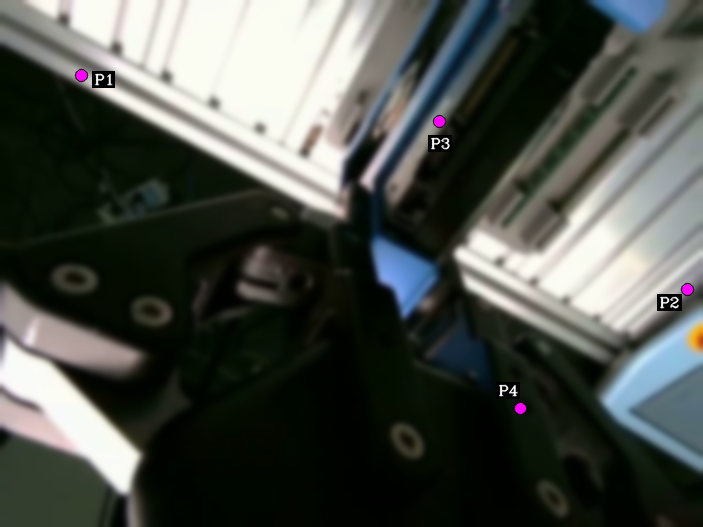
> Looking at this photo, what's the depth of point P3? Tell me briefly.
It's 12.7 cm away.
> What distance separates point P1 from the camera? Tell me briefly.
33.1 cm.
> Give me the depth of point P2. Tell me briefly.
I'd say 39.5 cm.
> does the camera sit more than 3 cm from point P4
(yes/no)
yes
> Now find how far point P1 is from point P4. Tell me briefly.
Close to 38.4 cm.
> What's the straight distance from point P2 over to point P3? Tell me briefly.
About 39.6 cm apart.
